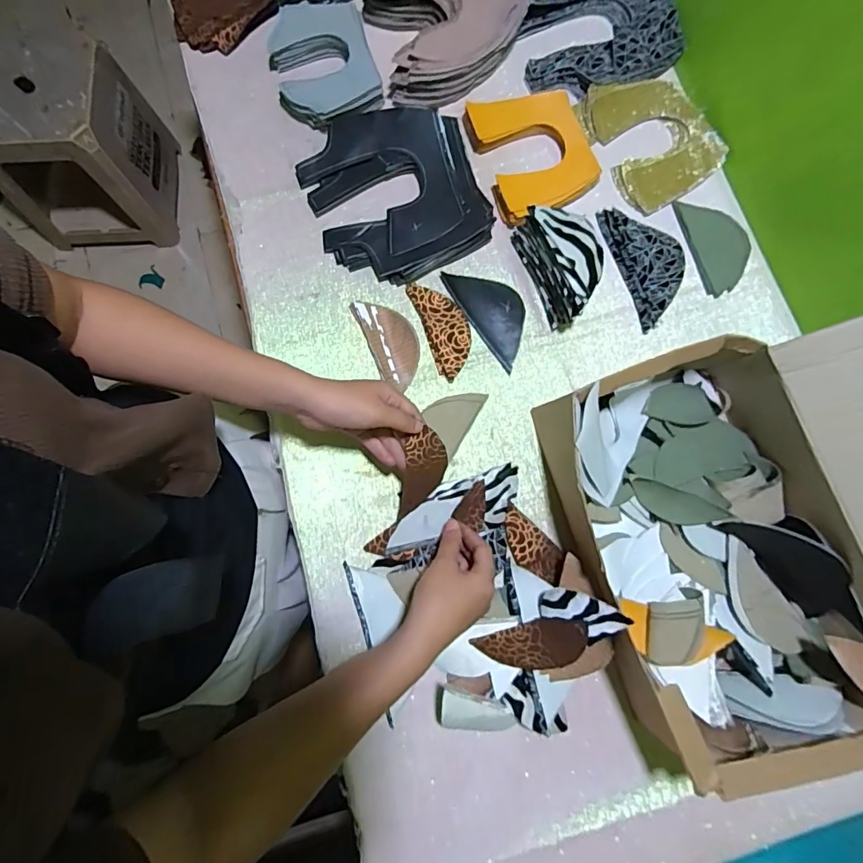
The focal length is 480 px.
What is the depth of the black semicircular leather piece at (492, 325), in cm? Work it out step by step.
Edges: (441, 273), (511, 372)
Real span ≈ 13.9 cm
Span in the image = √((511 − 441)² + (372 − 273)²) = 121 px
Distance = focal length × real span ÷ span in the image = 480 × 13.9 ÷ 121 = 55.1 cm
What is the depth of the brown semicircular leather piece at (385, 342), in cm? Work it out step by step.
Edges: (364, 302), (405, 393)
Real span ≈ 11.2 cm
Span in the image = √((405 − 364)² + (393 − 302)²) = 100 px
Distance = focal length × real span ÷ span in the image = 480 × 11.2 ÷ 100 = 53.8 cm
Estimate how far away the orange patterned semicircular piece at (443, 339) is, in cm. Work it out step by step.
Edges: (412, 284), (452, 382)
Real span ≈ 12.1 cm
Span in the image = √((452 − 412)² + (382 − 284)²) = 106 px
Distance = focal length × real span ÷ span in the image = 480 × 12.1 ÷ 106 = 54.8 cm
